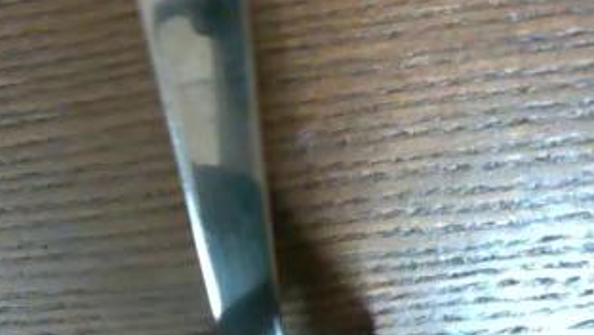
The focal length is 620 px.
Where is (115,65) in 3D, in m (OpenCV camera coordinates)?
(-0.025, -0.014, 0.085)

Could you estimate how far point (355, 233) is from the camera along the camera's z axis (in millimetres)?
93

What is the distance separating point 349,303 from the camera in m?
0.097

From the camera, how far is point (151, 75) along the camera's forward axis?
0.086 m

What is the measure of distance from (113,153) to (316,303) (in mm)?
38

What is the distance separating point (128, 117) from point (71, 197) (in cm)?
1.5

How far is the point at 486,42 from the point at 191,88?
41 mm

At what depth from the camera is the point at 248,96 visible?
0.282ft

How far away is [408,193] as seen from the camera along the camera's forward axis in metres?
0.091

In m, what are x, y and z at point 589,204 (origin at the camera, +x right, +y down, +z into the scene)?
(0.043, 0.005, 0.092)

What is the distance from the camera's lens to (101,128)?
0.289 ft

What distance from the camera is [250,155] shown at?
8.9 centimetres

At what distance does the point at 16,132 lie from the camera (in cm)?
8.8

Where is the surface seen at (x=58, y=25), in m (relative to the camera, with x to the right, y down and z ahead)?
(-0.033, -0.020, 0.083)

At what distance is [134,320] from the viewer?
9.8 cm

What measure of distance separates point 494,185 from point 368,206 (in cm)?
1.9

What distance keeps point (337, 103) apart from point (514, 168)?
0.028 m
